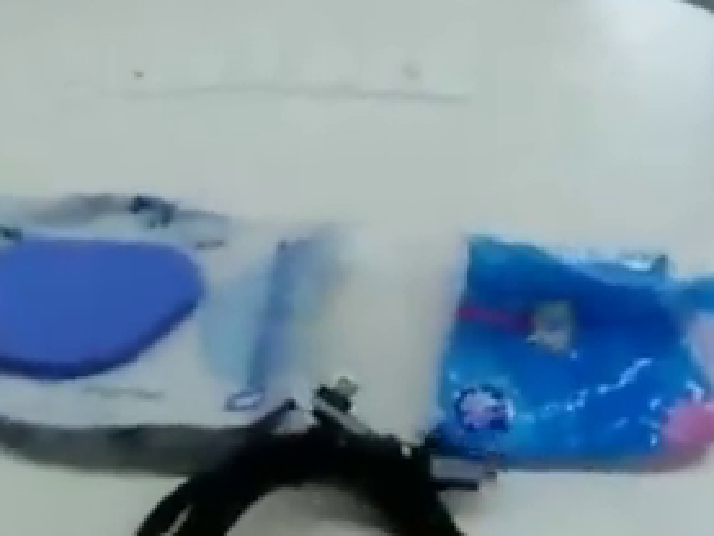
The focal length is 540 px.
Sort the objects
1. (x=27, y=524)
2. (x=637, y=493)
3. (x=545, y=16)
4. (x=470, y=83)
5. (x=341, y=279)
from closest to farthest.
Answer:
(x=27, y=524) < (x=637, y=493) < (x=341, y=279) < (x=470, y=83) < (x=545, y=16)

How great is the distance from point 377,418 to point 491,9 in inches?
19.50

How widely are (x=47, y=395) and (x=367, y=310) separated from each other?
123 millimetres

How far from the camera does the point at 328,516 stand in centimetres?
15.4

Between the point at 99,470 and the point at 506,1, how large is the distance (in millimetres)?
611

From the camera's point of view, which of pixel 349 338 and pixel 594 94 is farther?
pixel 594 94

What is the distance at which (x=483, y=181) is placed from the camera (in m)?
0.286

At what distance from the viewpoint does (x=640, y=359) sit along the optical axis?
18.8cm

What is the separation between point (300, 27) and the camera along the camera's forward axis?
0.444 m

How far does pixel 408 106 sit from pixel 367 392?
0.700ft

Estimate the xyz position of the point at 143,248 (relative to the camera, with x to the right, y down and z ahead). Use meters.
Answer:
(-0.088, -0.009, 0.215)

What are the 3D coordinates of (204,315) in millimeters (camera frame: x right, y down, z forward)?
(-55, 17, 195)

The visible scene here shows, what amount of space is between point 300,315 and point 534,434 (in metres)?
0.090

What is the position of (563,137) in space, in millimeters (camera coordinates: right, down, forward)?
(138, -84, 333)

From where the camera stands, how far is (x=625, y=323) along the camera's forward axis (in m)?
0.191

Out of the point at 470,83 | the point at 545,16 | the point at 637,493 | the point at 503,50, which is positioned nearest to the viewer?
the point at 637,493

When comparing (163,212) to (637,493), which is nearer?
(637,493)

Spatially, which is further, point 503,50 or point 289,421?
point 503,50

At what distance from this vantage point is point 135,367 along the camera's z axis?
17.3 centimetres

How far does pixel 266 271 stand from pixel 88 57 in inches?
12.56

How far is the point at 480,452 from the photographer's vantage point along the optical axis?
171 mm

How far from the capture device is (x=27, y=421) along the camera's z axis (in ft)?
0.482

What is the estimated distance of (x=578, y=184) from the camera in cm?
29.6
